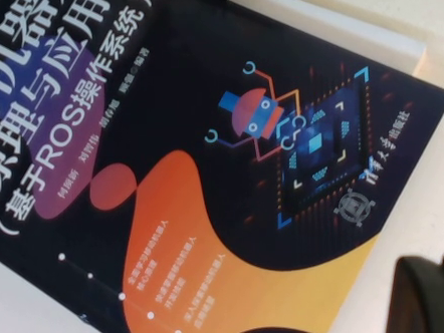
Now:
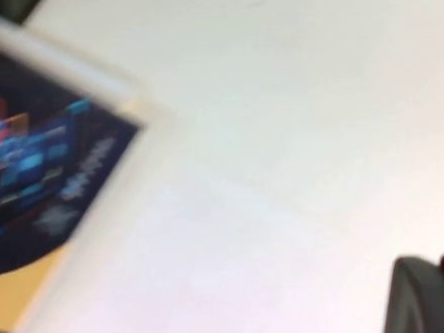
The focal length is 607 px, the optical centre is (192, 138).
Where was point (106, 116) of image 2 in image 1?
[399, 85]
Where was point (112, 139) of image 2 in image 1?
[407, 113]
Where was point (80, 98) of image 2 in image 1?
[364, 65]
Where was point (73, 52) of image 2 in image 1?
[347, 6]
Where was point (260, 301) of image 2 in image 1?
out of view
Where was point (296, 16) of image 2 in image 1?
out of view
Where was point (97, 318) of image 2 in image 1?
hidden
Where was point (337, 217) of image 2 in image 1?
out of view
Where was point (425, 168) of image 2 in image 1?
out of view
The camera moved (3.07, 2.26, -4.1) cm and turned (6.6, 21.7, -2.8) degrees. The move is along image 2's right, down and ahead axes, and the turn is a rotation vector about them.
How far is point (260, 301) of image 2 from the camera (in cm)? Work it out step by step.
Match in image 1: out of view, so can't triangulate
Estimated depth ≈ 34.1 cm
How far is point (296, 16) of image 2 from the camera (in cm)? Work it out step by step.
Match in image 1: out of view, so can't triangulate
Estimated depth ≈ 40.1 cm
